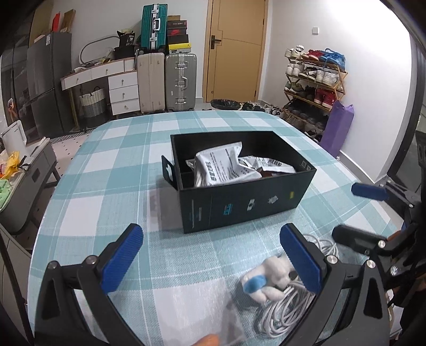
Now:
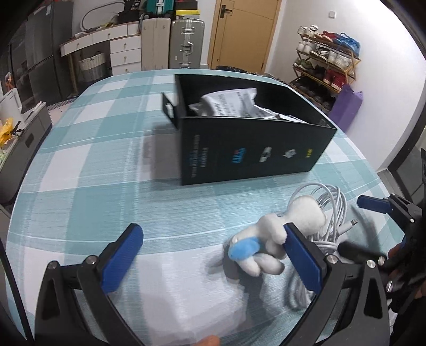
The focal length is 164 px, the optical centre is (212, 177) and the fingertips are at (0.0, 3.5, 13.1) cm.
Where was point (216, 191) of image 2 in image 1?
[212, 237]
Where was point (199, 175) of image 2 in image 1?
[198, 226]
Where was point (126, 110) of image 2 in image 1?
[130, 161]
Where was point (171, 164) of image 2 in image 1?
[174, 216]
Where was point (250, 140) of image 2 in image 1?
[235, 197]
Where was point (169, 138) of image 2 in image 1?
[171, 192]
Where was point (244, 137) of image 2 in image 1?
[230, 196]
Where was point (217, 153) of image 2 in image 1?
[210, 210]
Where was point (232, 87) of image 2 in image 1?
[221, 143]
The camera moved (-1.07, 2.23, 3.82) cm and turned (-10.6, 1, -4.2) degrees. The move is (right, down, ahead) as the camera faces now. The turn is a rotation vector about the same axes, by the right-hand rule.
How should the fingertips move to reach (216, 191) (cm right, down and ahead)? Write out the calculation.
Same point in image 1: (212, 237)
Lens distortion: too large to triangulate
Depth: about 15.9 cm
Right of the camera = (x - centre x) * depth / focal length = (216 - 212) * 15.9 / 164 = 0.4 cm
Down from the camera = (y - centre y) * depth / focal length = (191 - 177) * 15.9 / 164 = 1.4 cm
Offset = (right, down, depth) - fingertips = (0.4, 1.4, 15.9) - (0.0, 3.5, 13.1) = (0.4, -2.1, 2.8) cm
Is that point where the fingertips would close? no
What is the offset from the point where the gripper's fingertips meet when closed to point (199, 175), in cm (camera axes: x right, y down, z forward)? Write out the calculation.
Same point in image 1: (198, 226)
Lens distortion: too large to triangulate
Depth: about 15.2 cm
Right of the camera = (x - centre x) * depth / focal length = (199 - 212) * 15.2 / 164 = -1.2 cm
Down from the camera = (y - centre y) * depth / focal length = (175 - 177) * 15.2 / 164 = -0.2 cm
Offset = (right, down, depth) - fingertips = (-1.2, -0.2, 15.2) - (0.0, 3.5, 13.1) = (-1.2, -3.7, 2.1) cm
Is that point where the fingertips would close? no
